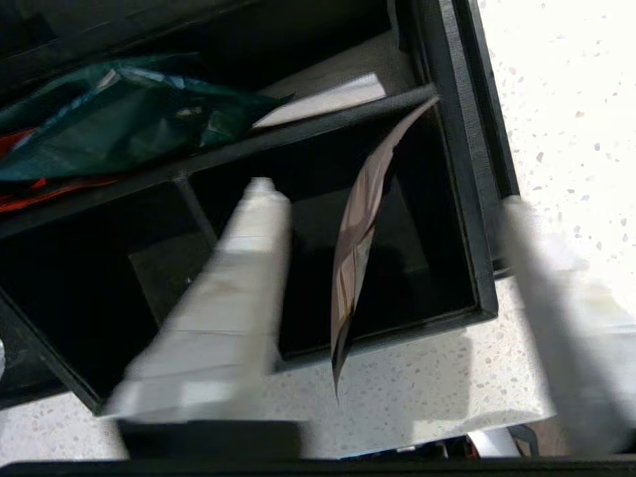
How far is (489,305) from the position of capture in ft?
0.49

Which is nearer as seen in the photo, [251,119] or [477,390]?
[251,119]

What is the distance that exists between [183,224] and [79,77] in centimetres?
11.5

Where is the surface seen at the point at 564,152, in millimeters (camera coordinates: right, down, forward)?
(117, -41, 191)

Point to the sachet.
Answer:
[357, 244]

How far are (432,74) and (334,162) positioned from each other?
79 millimetres

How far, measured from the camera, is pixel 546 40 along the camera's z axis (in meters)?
0.18

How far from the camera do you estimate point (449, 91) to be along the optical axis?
11.6 centimetres

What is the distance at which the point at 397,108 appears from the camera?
11.9cm

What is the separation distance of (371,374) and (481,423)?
0.07 m

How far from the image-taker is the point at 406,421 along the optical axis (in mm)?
242

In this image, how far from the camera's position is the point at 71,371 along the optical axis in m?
0.18

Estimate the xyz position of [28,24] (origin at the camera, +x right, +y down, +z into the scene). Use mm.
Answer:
(-125, -93, 197)

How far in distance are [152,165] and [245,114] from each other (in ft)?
0.10

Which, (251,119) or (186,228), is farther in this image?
(186,228)

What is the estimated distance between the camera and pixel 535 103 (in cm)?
18.7

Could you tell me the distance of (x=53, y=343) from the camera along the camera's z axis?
0.587 ft

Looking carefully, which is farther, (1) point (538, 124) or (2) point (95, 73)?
(1) point (538, 124)
